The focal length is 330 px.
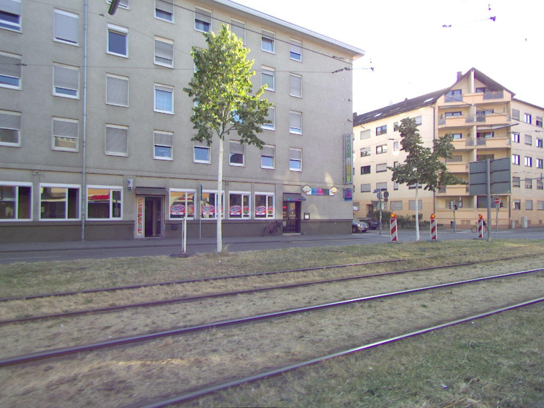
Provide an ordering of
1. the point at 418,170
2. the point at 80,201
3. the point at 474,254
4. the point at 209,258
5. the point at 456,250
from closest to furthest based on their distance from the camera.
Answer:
the point at 209,258 → the point at 474,254 → the point at 456,250 → the point at 418,170 → the point at 80,201

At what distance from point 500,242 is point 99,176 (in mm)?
20645

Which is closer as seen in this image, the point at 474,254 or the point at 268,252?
the point at 268,252

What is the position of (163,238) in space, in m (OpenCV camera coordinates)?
(-6.27, 1.90, 19.05)

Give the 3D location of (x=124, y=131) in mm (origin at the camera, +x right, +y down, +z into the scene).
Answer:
(-8358, -3970, 18634)

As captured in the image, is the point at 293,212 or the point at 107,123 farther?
the point at 293,212

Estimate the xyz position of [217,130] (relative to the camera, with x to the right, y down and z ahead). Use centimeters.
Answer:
(-193, -247, 1161)

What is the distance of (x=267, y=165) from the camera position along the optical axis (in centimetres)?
2409

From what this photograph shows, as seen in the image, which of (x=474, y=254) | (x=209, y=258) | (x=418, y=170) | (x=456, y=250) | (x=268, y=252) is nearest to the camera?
(x=209, y=258)

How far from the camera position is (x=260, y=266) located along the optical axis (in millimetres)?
8943

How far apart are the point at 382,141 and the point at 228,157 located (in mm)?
35679

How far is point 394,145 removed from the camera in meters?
49.9

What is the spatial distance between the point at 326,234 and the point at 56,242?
1740 centimetres

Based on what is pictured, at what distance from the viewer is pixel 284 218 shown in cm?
2503

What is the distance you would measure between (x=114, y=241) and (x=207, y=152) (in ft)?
26.1

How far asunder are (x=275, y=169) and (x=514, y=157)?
37.8 m

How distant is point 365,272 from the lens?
8471 millimetres

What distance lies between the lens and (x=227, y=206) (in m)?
22.1

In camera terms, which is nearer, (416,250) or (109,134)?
(416,250)

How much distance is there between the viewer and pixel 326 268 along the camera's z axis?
9084mm

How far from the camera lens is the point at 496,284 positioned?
7.24 m

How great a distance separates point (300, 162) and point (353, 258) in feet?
51.9

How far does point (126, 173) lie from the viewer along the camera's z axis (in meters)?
18.6
